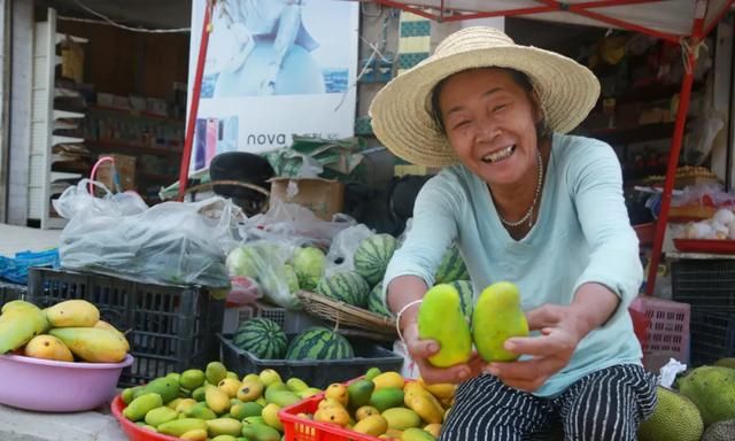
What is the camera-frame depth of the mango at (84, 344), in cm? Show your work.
Edges: (49, 333), (121, 334)
True span across the view ≈ 27.8 cm
Span in the image = √((121 - 49)² + (334 - 333)²) = 72 px
Focal length ≈ 710 px
Distance = focal length × true span / span in the image = 710 × 27.8 / 72 = 274.1 cm
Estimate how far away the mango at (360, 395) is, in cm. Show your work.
Edges: (361, 378), (360, 406)
True span across the view ≈ 9.2 cm
Span in the image = √((361 - 360)² + (406 - 378)²) = 28 px
Distance = focal length × true span / span in the image = 710 × 9.2 / 28 = 233.3 cm
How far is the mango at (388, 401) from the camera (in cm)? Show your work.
Edges: (369, 403), (404, 393)
True span across the view ≈ 12.0 cm
Span in the image = √((404 - 369)² + (403 - 393)²) = 36 px
Distance = focal length × true span / span in the image = 710 × 12.0 / 36 = 236.7 cm
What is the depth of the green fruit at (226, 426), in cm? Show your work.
Edges: (207, 427), (241, 427)
True span across the view ≈ 11.8 cm
Span in the image = 241 - 207 = 34 px
Distance = focal length × true span / span in the image = 710 × 11.8 / 34 = 246.4 cm
